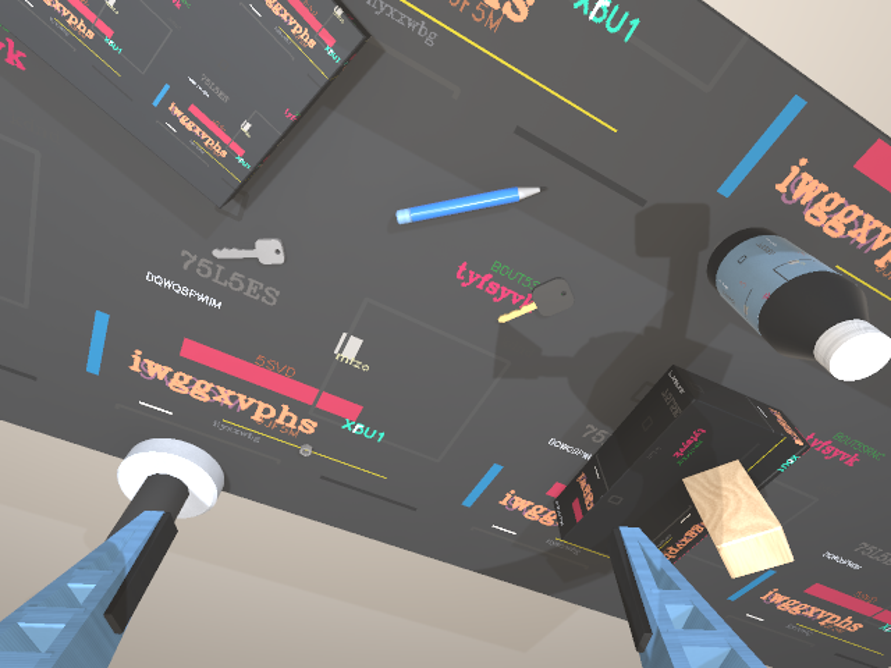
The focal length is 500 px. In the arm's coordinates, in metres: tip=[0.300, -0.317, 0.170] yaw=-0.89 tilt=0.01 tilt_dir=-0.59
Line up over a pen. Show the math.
Pen: pixel (465, 203)
Where the gripper would land: (432, 176)
Offset right in the image ≈ 0.022 m
Offset up in the image ≈ -0.014 m
Image right, in the arm's axes = (cos(yaw), sin(yaw)) = (cos(-0.89), sin(-0.89)) = (0.629, -0.777)
Image up, in the arm's axes = (-sin(yaw), cos(yaw)) = (0.777, 0.629)
Move = offset right × image right + offset up × image up = 0.022 × (0.629, -0.777) + (-0.014) × (0.777, 0.629) = (0.003, -0.026) m
New position = tip + move = (0.300, -0.317) + (0.003, -0.026) = (0.303, -0.343) m
Distance to move = √(0.003² + (-0.026)²) = 0.026 m
Lined up before the move (within 0.02 m)? 0.026 ≥ 0.02, so no
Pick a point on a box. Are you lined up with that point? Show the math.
Box: pixel (667, 454)
Where the gripper would land: (432, 176)
Offset right in the image ≈ 0.191 m
Offset up in the image ≈ -0.201 m
Image right, in the arm's axes = (cos(yaw), sin(yaw)) = (cos(-0.89), sin(-0.89)) = (0.629, -0.777)
Image up, in the arm's axes = (-sin(yaw), cos(yaw)) = (0.777, 0.629)
Move = offset right × image right + offset up × image up = 0.191 × (0.629, -0.777) + (-0.201) × (0.777, 0.629) = (-0.036, -0.275) m
New position = tip + move = (0.300, -0.317) + (-0.036, -0.275) = (0.264, -0.592) m
Distance to move = √((-0.036)² + (-0.275)²) = 0.277 m
Lined up (within 0.02 m)? 0.277 ≥ 0.02, so no
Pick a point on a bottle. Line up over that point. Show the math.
Bottle: pixel (798, 304)
Where the gripper would land: (432, 176)
Offset right in the image ≈ 0.205 m
Offset up in the image ≈ -0.040 m
Image right, in the arm's axes = (cos(yaw), sin(yaw)) = (cos(-0.89), sin(-0.89)) = (0.629, -0.777)
Image up, in the arm's axes = (-sin(yaw), cos(yaw)) = (0.777, 0.629)
Move = offset right × image right + offset up × image up = 0.205 × (0.629, -0.777) + (-0.040) × (0.777, 0.629) = (0.098, -0.184) m
New position = tip + move = (0.300, -0.317) + (0.098, -0.184) = (0.398, -0.501) m
Distance to move = √(0.098² + (-0.184)²) = 0.208 m
Lined up before the move (within 0.02 m)? 0.208 ≥ 0.02, so no
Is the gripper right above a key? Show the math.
Key: pixel (546, 299)
Where the gripper would land: (432, 176)
Offset right in the image ≈ 0.085 m
Offset up in the image ≈ -0.087 m
Image right, in the arm's axes = (cos(yaw), sin(yaw)) = (cos(-0.89), sin(-0.89)) = (0.629, -0.777)
Image up, in the arm's axes = (-sin(yaw), cos(yaw)) = (0.777, 0.629)
Move = offset right × image right + offset up × image up = 0.085 × (0.629, -0.777) + (-0.087) × (0.777, 0.629) = (-0.014, -0.121) m
New position = tip + move = (0.300, -0.317) + (-0.014, -0.121) = (0.286, -0.438) m
Distance to move = √((-0.014)² + (-0.121)²) = 0.122 m
Lined up (within 0.02 m)? 0.122 ≥ 0.02, so no
